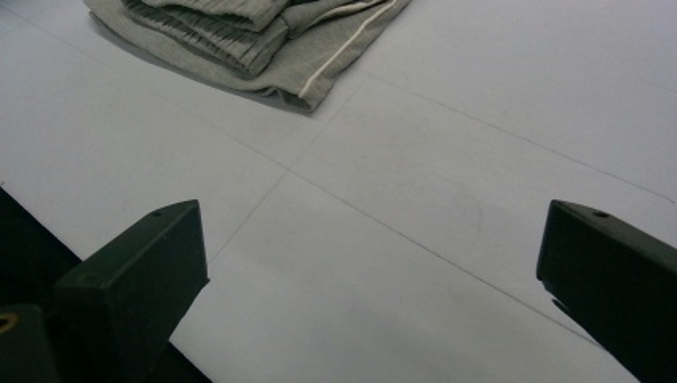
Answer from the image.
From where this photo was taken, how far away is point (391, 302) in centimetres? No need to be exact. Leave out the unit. 17
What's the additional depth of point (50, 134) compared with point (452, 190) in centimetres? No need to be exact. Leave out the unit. 5
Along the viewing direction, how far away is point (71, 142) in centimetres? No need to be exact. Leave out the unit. 24
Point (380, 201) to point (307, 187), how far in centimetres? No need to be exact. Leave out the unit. 4
